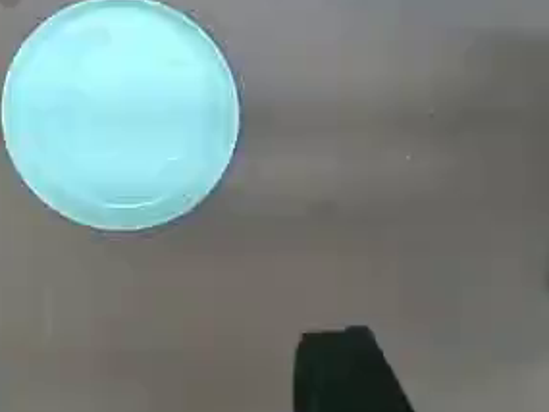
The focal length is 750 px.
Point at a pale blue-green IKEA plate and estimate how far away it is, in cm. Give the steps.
Position in the image: (120, 97)
Opposite edges: (2, 113), (237, 113)
Apparent size = 237 - 2 = 235 px
Actual size ≈ 18.3 cm
Distance = focal length · actual size / apparent size = 750 · 18.3 / 235 = 58.4 cm
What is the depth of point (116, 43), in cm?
58.4
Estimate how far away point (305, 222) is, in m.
0.609
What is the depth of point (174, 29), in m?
0.578
